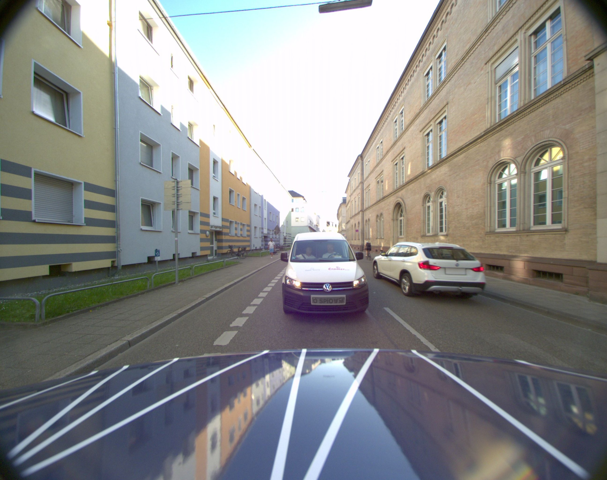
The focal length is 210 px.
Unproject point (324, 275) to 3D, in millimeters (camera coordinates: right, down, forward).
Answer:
(395, 662, 4258)

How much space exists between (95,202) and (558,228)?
14670 mm

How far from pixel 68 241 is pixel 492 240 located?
14.6 meters

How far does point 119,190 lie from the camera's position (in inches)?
315

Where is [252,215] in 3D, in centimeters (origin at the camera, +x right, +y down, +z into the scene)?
(-602, -318, 2476)

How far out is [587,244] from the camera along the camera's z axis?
5514 mm

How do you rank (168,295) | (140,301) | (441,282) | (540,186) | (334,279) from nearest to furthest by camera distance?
(334,279)
(441,282)
(140,301)
(168,295)
(540,186)

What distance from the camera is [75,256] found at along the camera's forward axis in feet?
21.3

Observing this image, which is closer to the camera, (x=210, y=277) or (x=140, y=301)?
(x=140, y=301)

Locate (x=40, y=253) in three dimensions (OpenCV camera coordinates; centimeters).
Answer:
(-697, 28, 563)

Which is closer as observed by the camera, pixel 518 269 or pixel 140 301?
pixel 140 301

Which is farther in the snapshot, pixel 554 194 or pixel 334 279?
pixel 554 194

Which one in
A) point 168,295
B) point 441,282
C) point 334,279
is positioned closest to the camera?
point 334,279

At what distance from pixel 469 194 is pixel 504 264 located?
3545 mm

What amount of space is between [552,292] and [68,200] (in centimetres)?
1468

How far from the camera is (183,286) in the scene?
753cm

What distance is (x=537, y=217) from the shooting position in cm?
718

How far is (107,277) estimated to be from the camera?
7641 millimetres

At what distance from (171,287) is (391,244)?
1774 cm

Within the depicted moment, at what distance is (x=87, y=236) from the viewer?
6.85m

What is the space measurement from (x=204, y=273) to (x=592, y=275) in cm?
1241

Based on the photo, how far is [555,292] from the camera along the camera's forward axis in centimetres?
612

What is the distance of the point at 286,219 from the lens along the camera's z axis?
45856 millimetres
